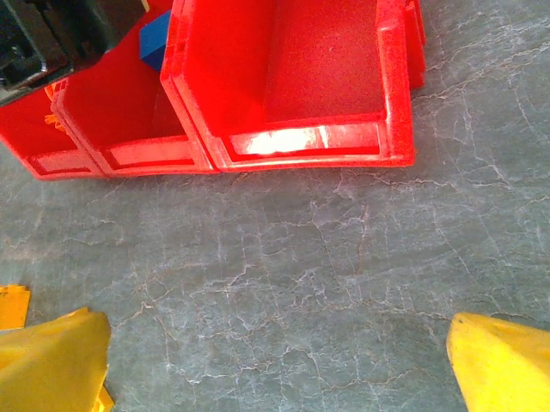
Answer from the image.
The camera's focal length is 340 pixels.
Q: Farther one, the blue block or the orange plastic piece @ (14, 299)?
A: The orange plastic piece sits farther back.
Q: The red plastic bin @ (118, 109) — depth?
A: Somewhere near 277 millimeters.
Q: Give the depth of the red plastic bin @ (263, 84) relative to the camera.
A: The red plastic bin @ (263, 84) sits about 245 millimeters away.
